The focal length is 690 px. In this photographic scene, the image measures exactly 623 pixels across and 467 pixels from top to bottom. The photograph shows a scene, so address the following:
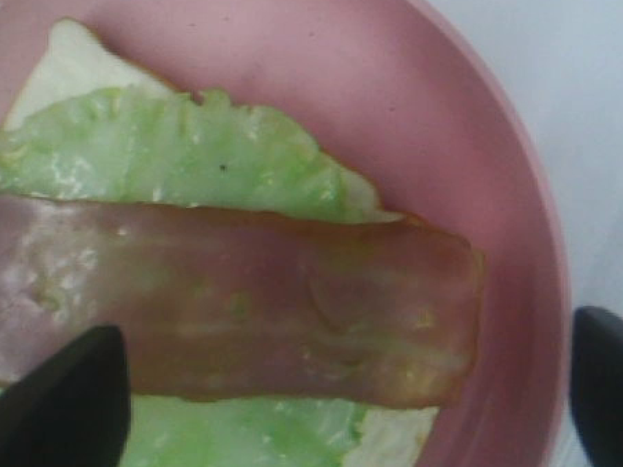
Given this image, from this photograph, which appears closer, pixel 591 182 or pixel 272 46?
pixel 272 46

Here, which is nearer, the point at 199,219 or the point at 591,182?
the point at 199,219

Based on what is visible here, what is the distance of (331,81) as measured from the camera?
19.4cm

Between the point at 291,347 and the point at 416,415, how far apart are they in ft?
0.158

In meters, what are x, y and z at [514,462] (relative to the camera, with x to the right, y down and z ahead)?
(0.055, 0.062, 0.191)

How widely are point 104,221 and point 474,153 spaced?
0.102m

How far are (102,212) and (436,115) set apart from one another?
95mm

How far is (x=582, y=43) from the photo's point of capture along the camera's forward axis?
8.67 inches

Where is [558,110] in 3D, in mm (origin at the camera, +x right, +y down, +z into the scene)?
(80, -40, 220)

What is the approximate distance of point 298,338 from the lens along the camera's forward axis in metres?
0.159

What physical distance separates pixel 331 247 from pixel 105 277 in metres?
0.051

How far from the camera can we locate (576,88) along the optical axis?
221 mm

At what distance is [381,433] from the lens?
18.6 centimetres

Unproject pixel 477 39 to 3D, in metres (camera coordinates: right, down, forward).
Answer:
(0.052, -0.061, 0.212)

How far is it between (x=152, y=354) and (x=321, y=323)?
0.124 ft

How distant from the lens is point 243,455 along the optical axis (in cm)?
17.4

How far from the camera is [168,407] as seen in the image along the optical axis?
170 mm

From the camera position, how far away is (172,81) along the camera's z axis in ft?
0.610

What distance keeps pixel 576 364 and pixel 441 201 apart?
0.090 metres

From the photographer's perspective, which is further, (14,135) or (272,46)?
(272,46)

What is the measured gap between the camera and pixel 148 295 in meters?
0.154

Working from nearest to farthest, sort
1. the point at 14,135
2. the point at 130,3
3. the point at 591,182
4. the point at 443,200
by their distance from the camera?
the point at 14,135
the point at 130,3
the point at 443,200
the point at 591,182

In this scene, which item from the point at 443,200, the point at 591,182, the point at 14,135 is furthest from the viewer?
the point at 591,182
